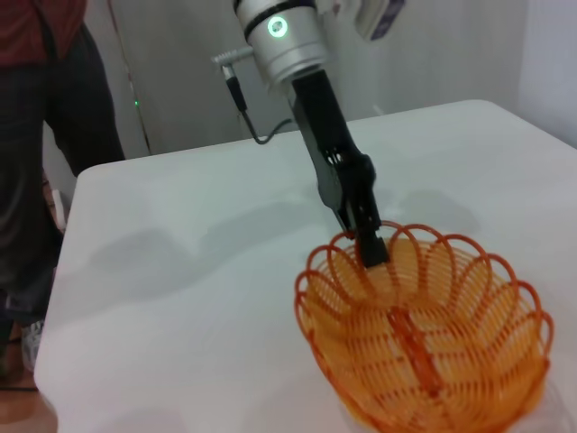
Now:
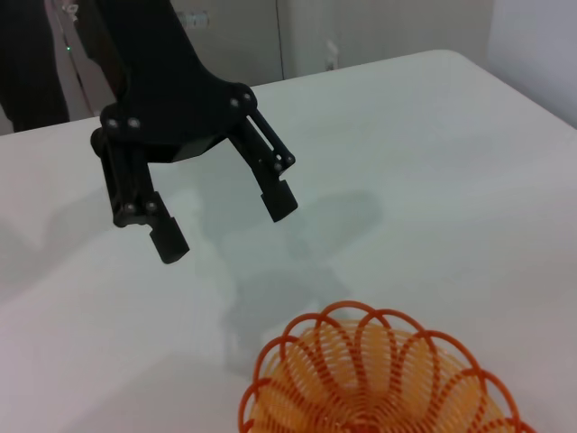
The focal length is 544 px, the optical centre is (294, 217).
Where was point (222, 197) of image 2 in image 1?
[281, 208]
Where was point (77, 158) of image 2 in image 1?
[161, 179]
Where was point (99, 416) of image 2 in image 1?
[185, 356]
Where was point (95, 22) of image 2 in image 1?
moved
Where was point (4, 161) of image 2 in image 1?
[102, 181]
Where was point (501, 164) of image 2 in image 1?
[525, 187]
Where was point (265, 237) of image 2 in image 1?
[318, 237]
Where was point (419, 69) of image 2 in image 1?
[454, 115]
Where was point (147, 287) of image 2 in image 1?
[221, 270]
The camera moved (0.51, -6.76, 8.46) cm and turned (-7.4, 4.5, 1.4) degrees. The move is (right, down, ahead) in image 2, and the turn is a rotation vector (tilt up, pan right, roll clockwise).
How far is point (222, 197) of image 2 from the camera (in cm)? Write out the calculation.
Same point in image 1: (281, 208)
Lens distortion: small
Corrected for the turn = (281, 208) rotated by (7.4, -4.5, -1.4) degrees = (237, 138)
Disparity in y = 138 - 197 = -59 px
Pixels from centre = 138 - 217 = -79 px
Depth = (focal length * move down - pixels from centre * move ahead) / disparity = (544 * (-6.76) - (-79) * 8.46) / (-59) = (-3677.44 - (-668.34)) / (-59) = -3009.1 / (-59) = 51.0 cm
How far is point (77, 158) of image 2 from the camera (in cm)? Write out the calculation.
Same point in image 1: (161, 179)
Lens distortion: small
Corrected for the turn = (161, 179) rotated by (7.4, -4.5, -1.4) degrees = (110, 110)
Disparity in y = 110 - 158 = -48 px
Pixels from centre = 110 - 217 = -107 px
Depth = (focal length * move down - pixels from centre * move ahead) / disparity = (544 * (-6.76) - (-107) * 8.46) / (-48) = (-3677.44 - (-905.22)) / (-48) = -2772.22 / (-48) = 57.8 cm
